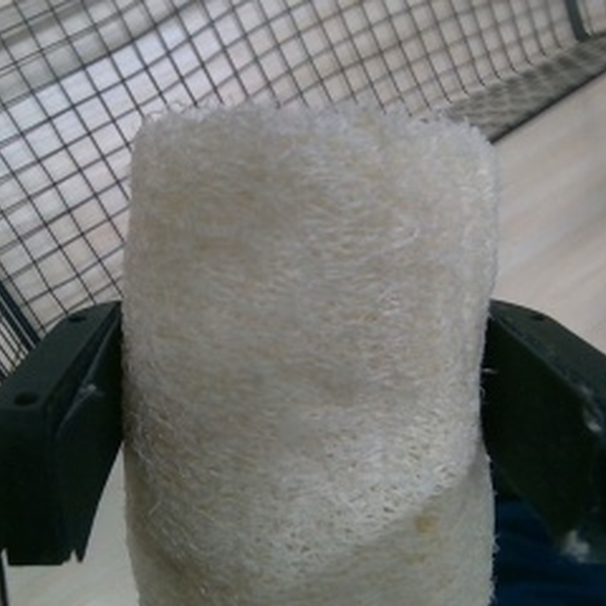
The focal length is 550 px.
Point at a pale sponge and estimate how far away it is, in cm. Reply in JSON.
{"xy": [306, 367], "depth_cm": 7.3}
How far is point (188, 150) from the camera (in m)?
0.073
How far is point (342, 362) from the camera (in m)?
0.073
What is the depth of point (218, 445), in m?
0.077
